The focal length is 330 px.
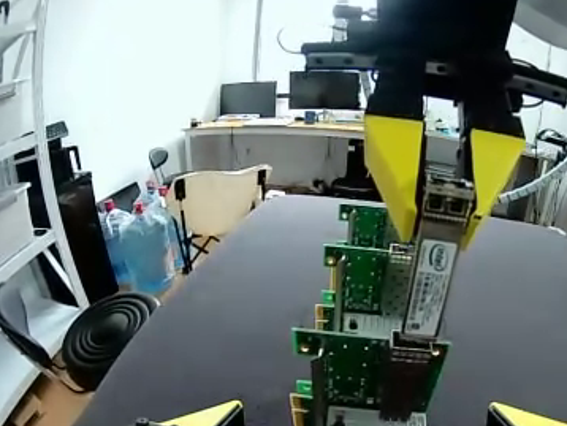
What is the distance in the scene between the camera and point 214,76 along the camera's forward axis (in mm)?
3210

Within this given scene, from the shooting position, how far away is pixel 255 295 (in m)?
0.409

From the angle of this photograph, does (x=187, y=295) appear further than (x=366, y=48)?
Yes

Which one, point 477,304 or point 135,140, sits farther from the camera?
point 135,140

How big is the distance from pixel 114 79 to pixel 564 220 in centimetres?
333.8

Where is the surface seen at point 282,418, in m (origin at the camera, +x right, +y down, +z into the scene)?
(-0.008, 0.166, 0.236)

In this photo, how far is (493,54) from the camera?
145 mm

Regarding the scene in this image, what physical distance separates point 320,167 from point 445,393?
2.955 metres

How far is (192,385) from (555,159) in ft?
8.772

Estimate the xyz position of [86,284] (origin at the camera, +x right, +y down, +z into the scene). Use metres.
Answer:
(-1.091, 0.305, 1.559)

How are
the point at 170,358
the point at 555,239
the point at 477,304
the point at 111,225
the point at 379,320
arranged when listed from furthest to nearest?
the point at 111,225 > the point at 555,239 > the point at 477,304 > the point at 170,358 > the point at 379,320

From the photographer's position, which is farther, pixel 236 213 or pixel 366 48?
pixel 236 213

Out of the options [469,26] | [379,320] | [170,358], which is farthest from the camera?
[170,358]

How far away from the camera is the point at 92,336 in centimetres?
70.2

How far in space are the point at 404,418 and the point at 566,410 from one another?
0.762ft

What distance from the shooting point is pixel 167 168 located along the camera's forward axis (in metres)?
2.771

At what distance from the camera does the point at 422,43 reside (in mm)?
155

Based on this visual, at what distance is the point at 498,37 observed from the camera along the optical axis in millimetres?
143

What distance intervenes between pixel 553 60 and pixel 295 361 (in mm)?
3266

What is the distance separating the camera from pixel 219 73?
10.726 ft

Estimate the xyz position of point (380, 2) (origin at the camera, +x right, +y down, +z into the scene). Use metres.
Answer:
(0.045, -0.124, 0.159)

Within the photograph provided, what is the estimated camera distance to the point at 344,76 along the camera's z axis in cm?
266.6

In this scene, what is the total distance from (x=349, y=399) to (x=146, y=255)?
5.884 ft
